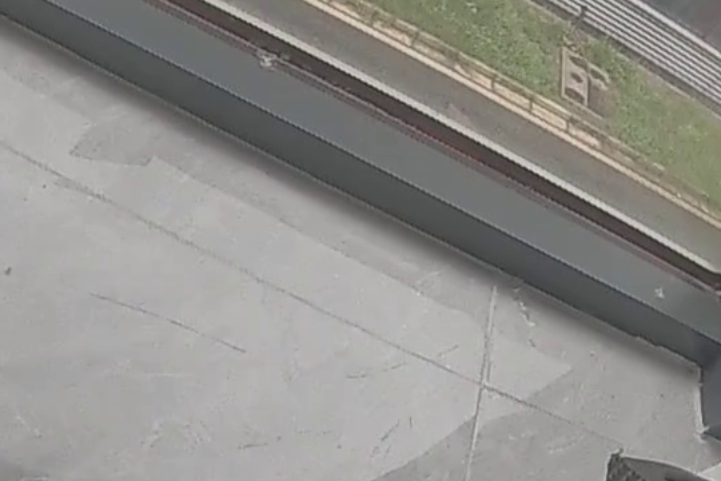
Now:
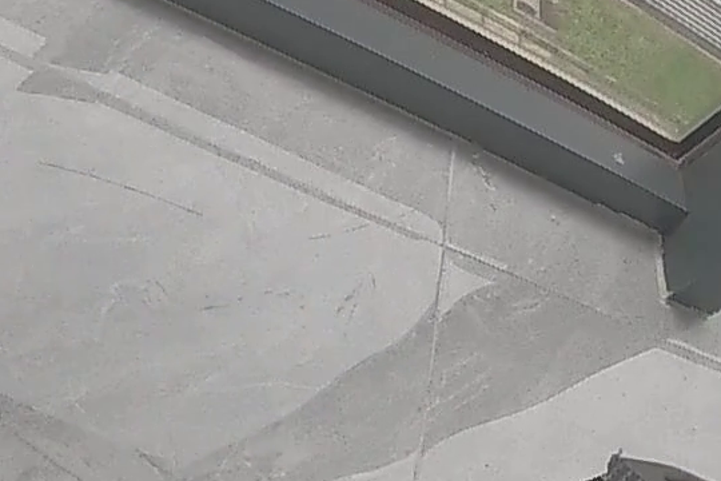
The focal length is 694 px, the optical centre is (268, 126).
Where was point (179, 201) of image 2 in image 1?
[224, 337]
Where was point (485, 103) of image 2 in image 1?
[528, 240]
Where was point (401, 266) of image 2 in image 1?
[438, 405]
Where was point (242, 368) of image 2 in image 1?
out of view
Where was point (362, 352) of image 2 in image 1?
out of view
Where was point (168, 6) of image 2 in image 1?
[221, 135]
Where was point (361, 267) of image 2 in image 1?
[399, 406]
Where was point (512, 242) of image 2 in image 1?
[549, 379]
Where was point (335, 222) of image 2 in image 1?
[376, 360]
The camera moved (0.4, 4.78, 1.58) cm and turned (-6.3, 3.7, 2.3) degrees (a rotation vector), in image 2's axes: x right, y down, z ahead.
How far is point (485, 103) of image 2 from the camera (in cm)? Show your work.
In image 1: (528, 240)
Lens distortion: too large to triangulate
Depth by eye ≈ 60.7 cm
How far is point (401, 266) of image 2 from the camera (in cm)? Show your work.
In image 1: (438, 405)
Lens distortion: too large to triangulate
Depth by eye ≈ 52.7 cm
